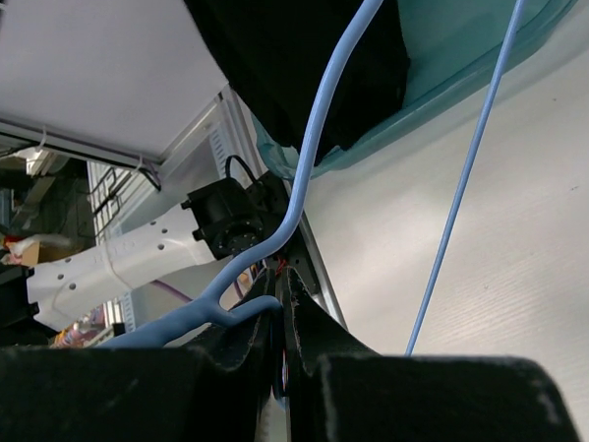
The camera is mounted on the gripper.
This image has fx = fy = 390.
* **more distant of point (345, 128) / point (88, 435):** point (345, 128)
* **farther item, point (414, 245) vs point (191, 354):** point (414, 245)
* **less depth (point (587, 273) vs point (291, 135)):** point (587, 273)
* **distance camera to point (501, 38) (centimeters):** 40
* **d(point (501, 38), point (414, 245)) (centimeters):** 23
